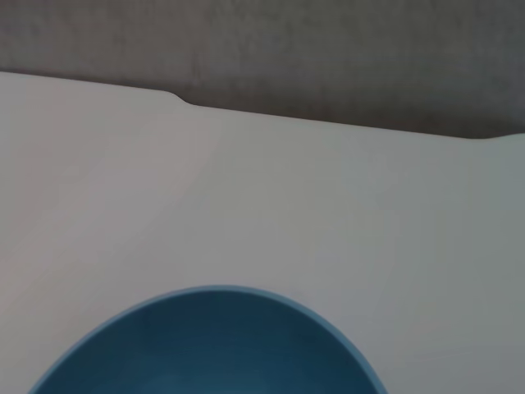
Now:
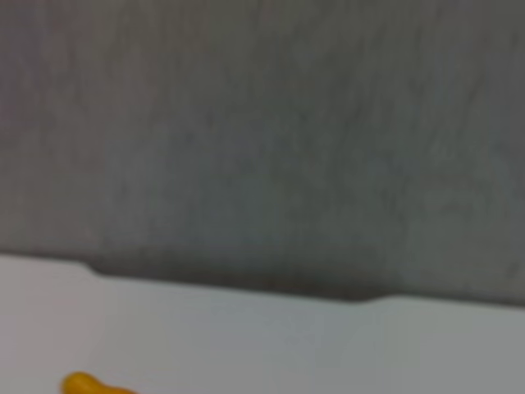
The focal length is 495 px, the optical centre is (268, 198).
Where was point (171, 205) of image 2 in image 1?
[267, 25]
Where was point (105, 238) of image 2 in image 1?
[193, 64]
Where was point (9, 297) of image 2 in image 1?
[101, 124]
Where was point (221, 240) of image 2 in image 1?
[323, 67]
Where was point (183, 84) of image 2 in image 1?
out of view
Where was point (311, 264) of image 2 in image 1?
[426, 96]
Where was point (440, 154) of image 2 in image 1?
out of view
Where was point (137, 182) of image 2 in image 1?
out of view
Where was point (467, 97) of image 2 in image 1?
out of view
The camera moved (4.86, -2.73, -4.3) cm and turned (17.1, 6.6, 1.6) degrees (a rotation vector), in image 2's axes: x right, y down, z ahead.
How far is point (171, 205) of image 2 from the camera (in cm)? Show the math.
Same point in image 1: (267, 25)
Lens distortion: small
Corrected for the turn = (267, 25) rotated by (-17.1, -6.6, -1.6) degrees = (208, 180)
Shift in x = 208 - 171 = 37 px
Pixels from centre = 208 - 268 = -60 px
Depth = (focal length · move right - pixels from centre · move ahead) / shift = (495 · 4.86 - (-60) · (-4.3)) / 37 = (2405.7 - 258) / 37 = 2147.7 / 37 = 58.0 cm
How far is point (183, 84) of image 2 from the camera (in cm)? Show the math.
Same point in image 1: out of view, so can't triangulate
Depth ≈ 52.2 cm
